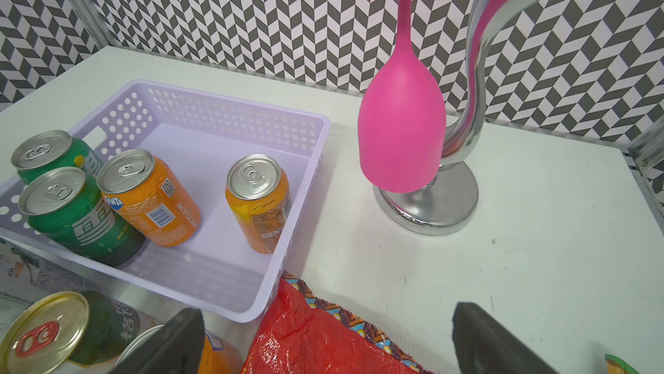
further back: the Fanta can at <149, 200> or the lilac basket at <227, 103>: The lilac basket.
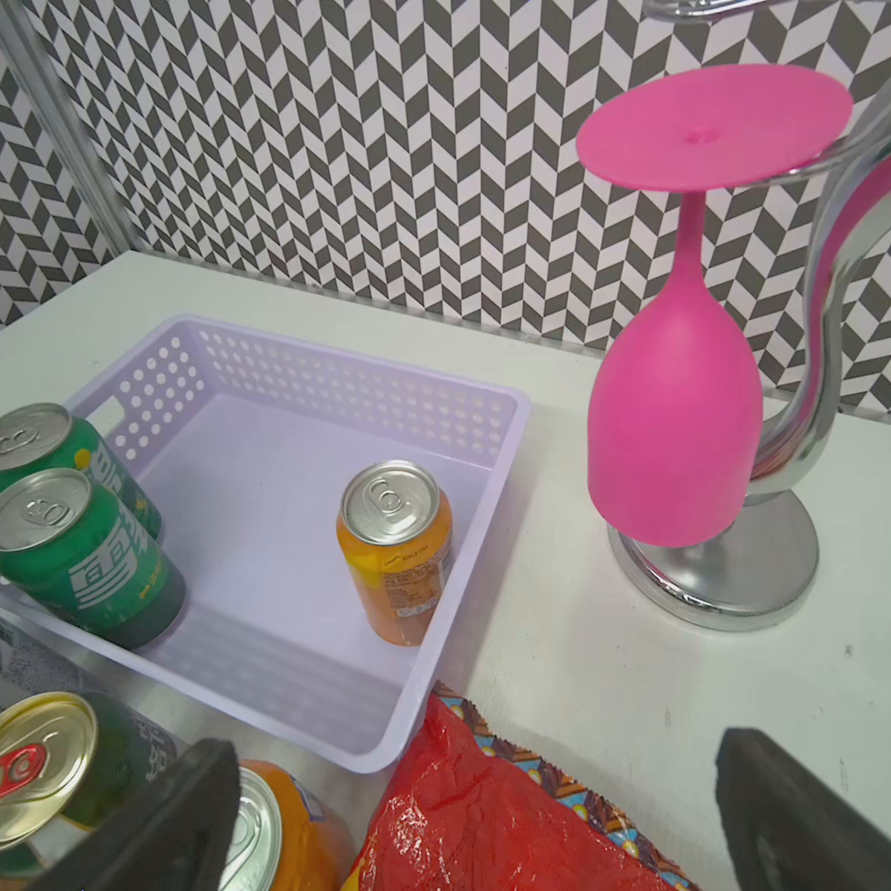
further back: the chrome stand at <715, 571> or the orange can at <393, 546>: The chrome stand.
